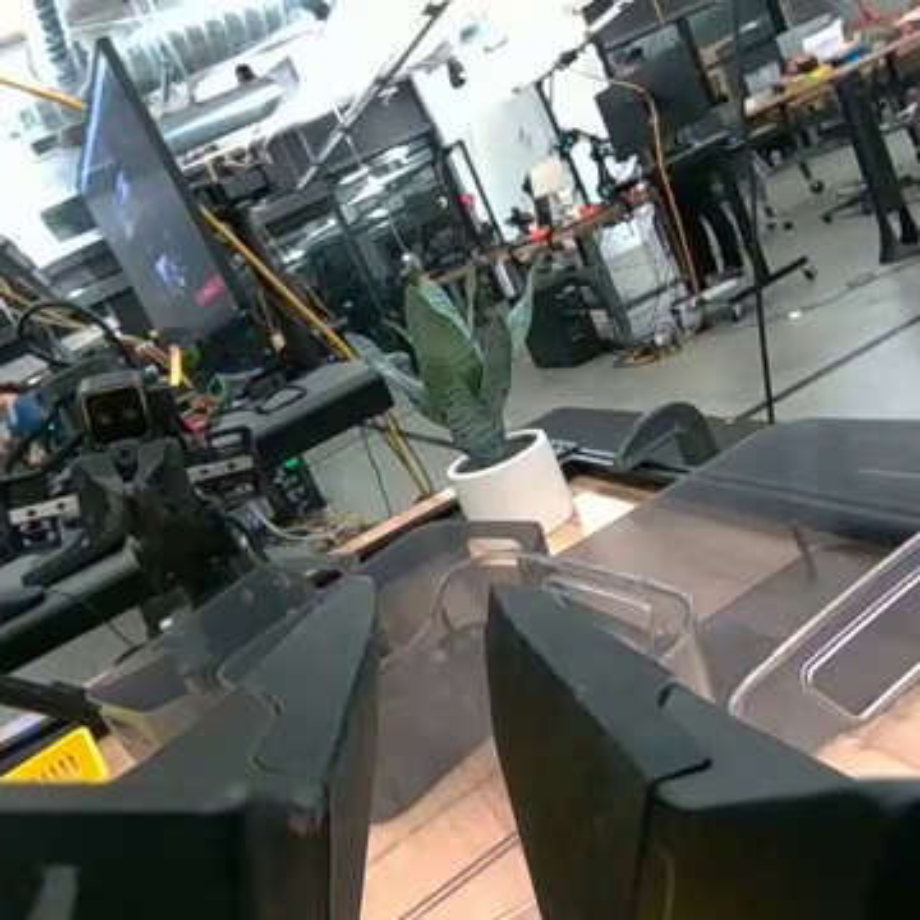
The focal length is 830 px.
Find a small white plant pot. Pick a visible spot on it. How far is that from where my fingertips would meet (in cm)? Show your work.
Where the fingertips would meet: pixel (444, 605), depth ≈ 10.9 cm
Small white plant pot: pixel (517, 489), depth ≈ 69.4 cm
Forward = object depth − fingertip depth = 69.4 − 10.9 = 58.5 cm
Right of the fingertips ≈ 11.8 cm
Down from the fingertips ≈ 0.2 cm
Straight-line distance = √(forward² + right² + down²) = √(58.5² + 11.8² + 0.2²) = 59.7 cm
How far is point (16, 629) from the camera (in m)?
1.022
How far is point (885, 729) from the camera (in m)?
0.350
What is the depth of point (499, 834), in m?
0.394
